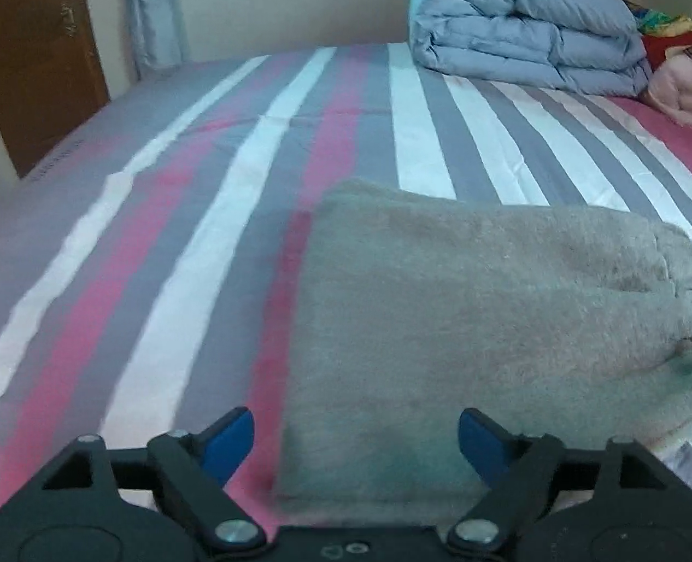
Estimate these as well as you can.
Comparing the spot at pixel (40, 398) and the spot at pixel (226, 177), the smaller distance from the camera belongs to the spot at pixel (40, 398).
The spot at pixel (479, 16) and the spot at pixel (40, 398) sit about 950 mm from each other.
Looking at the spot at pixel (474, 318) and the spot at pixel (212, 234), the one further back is the spot at pixel (212, 234).
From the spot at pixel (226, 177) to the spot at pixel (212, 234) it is 122 mm.
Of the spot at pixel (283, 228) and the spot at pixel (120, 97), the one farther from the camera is the spot at pixel (120, 97).
